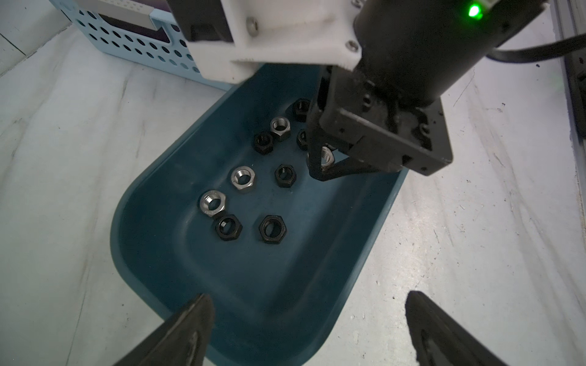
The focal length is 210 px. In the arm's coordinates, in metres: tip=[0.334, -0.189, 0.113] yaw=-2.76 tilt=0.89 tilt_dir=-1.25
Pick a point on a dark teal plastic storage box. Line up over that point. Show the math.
Dark teal plastic storage box: pixel (149, 250)
Going straight down, the gripper lands at: (292, 289)
Error right in the image ≈ -0.106 m
Error up in the image ≈ 0.026 m
Image right, in the arm's axes = (cos(yaw), sin(yaw)) = (cos(-2.76), sin(-2.76)) = (-0.928, -0.372)
Image up, in the arm's axes = (-sin(yaw), cos(yaw)) = (0.372, -0.928)
Move = error right × image right + error up × image up = -0.106 × (-0.928, -0.372) + 0.026 × (0.372, -0.928) = (0.108, 0.015) m
Target = tip + move = (0.334, -0.189) + (0.108, 0.015) = (0.442, -0.174) m
Distance to move = √(0.108² + 0.015²) = 0.109 m
Lined up already (within 0.02 m)? 0.109 ≥ 0.02, so no
